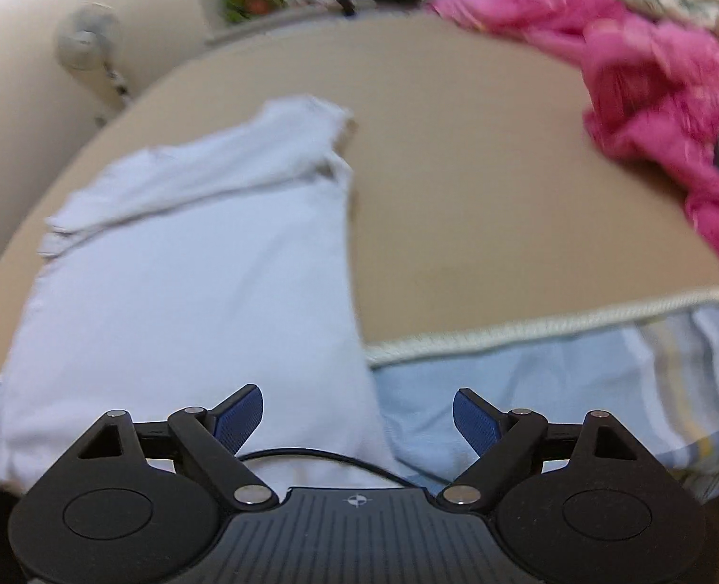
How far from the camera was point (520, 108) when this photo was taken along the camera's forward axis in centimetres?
46.2

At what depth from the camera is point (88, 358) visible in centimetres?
26.6

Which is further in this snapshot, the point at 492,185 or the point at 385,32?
the point at 385,32

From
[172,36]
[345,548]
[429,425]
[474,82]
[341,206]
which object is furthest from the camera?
[172,36]

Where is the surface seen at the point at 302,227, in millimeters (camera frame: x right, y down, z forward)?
(-52, -59, 318)

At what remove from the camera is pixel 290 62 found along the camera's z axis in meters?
0.81

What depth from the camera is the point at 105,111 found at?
5.353 ft

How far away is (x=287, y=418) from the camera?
8.35 inches

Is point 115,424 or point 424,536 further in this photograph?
point 115,424

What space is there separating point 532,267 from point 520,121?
0.29 metres

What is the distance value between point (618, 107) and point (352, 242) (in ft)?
1.21

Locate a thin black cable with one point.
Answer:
[324,457]

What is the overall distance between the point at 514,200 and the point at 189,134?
58.3 cm

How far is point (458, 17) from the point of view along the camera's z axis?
3.126ft

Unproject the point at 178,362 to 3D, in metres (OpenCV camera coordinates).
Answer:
(-0.143, 0.055, 0.251)

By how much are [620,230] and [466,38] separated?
893 mm

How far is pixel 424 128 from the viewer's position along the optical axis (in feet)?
1.42

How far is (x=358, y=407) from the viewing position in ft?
0.69

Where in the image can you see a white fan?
[86, 41]
